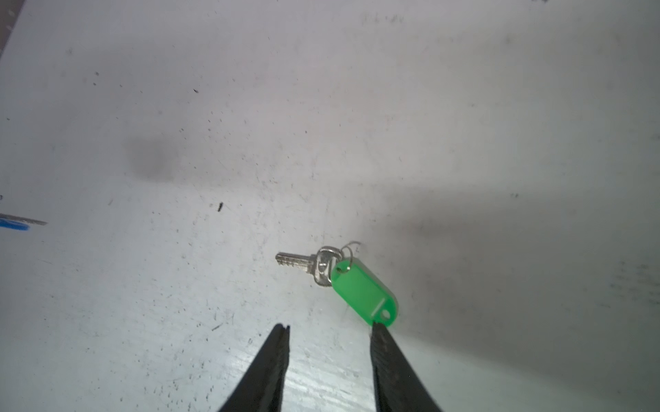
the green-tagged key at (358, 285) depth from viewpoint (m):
0.155
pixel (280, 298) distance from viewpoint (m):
0.173
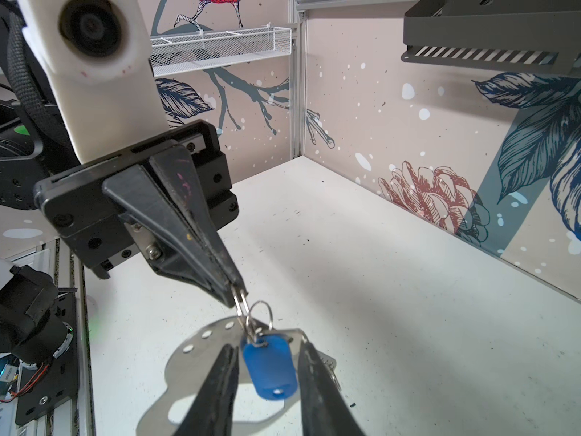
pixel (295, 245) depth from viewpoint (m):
0.555
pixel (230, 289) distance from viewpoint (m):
0.100
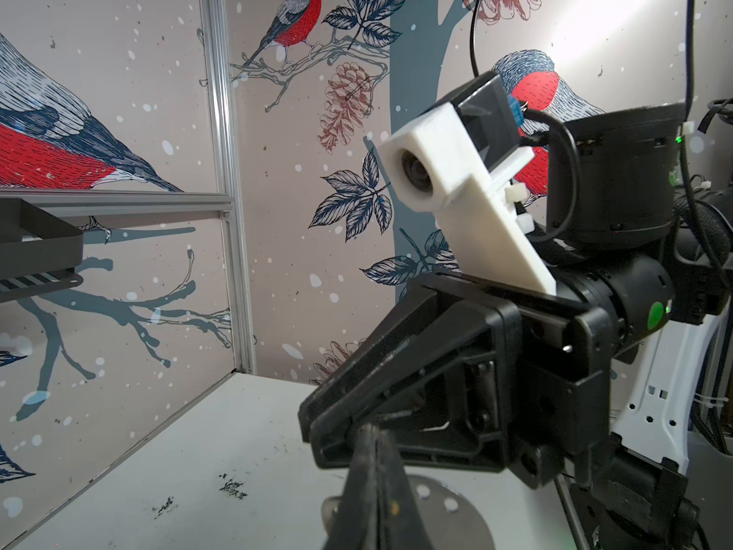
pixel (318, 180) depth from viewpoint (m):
0.700
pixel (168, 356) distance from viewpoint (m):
0.671
